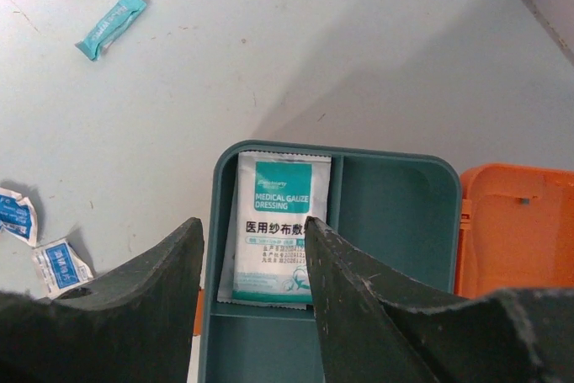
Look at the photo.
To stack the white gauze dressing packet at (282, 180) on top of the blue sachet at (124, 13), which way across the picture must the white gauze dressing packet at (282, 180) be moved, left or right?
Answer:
left
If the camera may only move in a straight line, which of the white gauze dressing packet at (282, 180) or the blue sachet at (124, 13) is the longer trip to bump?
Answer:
the blue sachet
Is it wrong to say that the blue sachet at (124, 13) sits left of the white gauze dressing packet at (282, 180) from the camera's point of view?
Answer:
no
